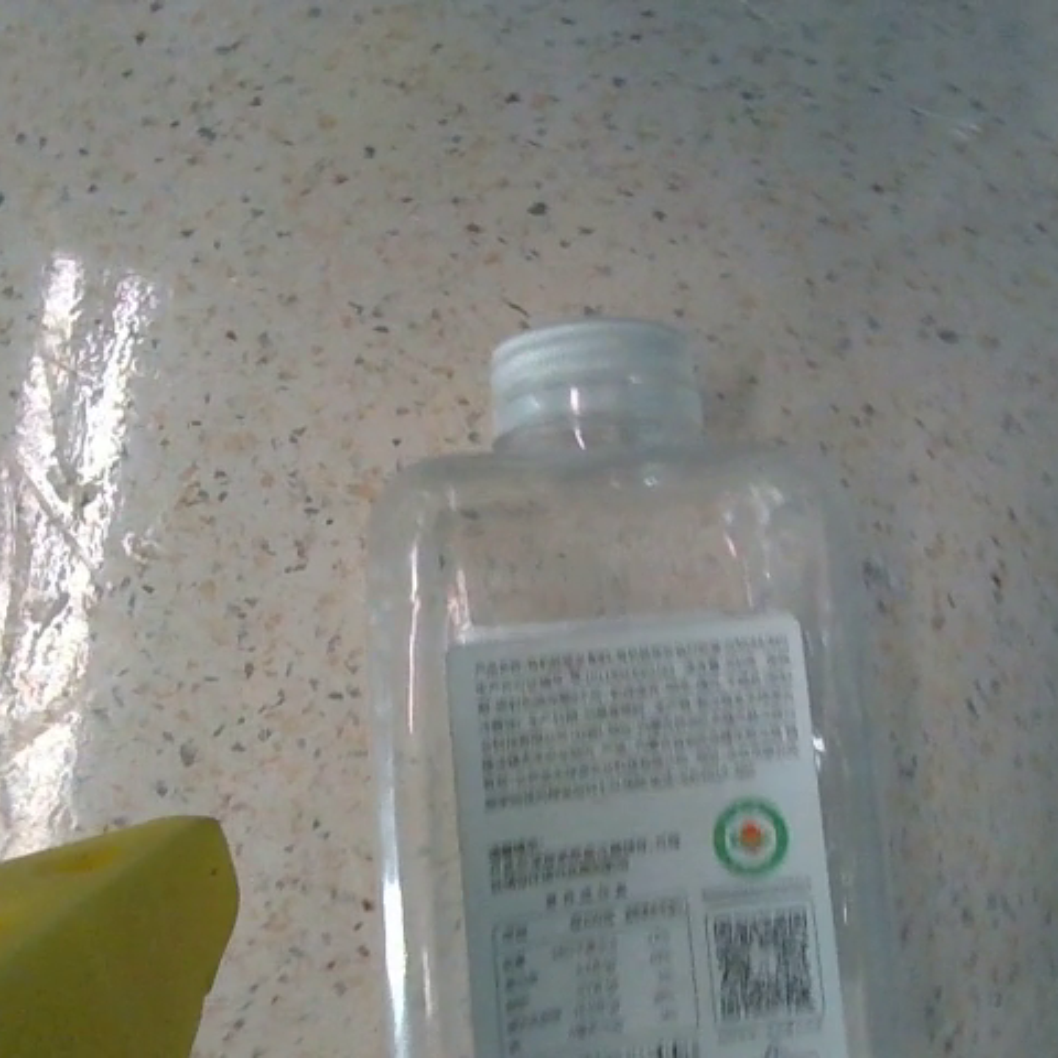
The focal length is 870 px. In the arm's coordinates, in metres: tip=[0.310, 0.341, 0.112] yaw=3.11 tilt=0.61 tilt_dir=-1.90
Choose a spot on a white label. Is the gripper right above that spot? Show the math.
White label: at (649, 904)
Going straight down, the gripper lands at: (597, 787)
Error right in the image ≈ 0.009 m
Error up in the image ≈ -0.019 m
Image right, in the arm's axes = (cos(yaw), sin(yaw)) = (cos(3.11), sin(3.11)) = (-1.000, 0.032)
Image up, in the arm's axes = (-sin(yaw), cos(yaw)) = (-0.032, -1.000)
Move = error right × image right + error up × image up = 0.009 × (-1.000, 0.032) + (-0.019) × (-0.032, -1.000) = (-0.008, 0.019) m
New position = tip + move = (0.310, 0.341) + (-0.008, 0.019) = (0.302, 0.360) m
Length of the move = √((-0.008)² + 0.019²) = 0.021 m
Lined up (within 0.02 m)? 0.021 ≥ 0.02, so no
